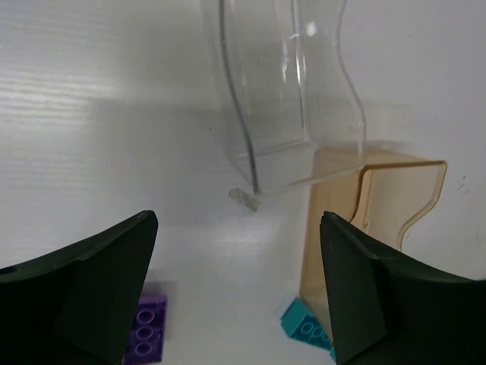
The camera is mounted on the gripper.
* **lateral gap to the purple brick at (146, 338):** left: 7.1 cm
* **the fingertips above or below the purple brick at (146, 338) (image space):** above
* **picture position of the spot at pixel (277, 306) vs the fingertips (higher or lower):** lower
